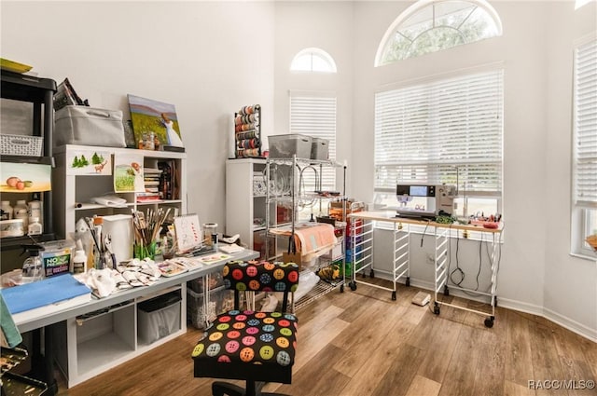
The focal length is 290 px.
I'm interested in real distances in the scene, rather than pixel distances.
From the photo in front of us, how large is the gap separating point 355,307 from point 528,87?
256 cm

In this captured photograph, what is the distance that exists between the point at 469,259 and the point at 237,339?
8.66 ft

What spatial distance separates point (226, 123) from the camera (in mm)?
2988

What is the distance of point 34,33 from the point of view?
1.82 meters

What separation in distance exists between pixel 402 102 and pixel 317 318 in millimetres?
2545

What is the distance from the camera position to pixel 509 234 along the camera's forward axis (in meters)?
2.76

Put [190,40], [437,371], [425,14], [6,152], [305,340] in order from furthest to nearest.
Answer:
[425,14], [190,40], [305,340], [437,371], [6,152]

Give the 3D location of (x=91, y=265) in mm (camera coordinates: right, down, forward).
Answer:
(-1232, 401, 1727)

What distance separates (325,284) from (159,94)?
8.03 feet

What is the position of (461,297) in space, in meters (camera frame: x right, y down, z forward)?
(1.69, 1.04, 3.01)

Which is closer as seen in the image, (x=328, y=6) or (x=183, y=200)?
(x=183, y=200)

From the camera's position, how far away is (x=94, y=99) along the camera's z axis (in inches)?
82.2

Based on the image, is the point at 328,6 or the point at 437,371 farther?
the point at 328,6

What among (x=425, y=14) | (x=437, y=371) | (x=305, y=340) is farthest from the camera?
(x=425, y=14)

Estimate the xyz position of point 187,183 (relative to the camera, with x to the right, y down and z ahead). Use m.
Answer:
(-1.02, -0.14, 2.64)

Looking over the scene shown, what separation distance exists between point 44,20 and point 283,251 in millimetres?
2497

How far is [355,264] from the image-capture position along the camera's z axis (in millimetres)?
3400

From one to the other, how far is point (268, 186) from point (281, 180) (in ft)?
1.52

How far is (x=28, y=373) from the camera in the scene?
1.63 meters

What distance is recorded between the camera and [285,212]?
322cm

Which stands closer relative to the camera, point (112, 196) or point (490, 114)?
point (112, 196)

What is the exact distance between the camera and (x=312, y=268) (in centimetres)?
274

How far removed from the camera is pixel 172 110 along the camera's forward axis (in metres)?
2.50
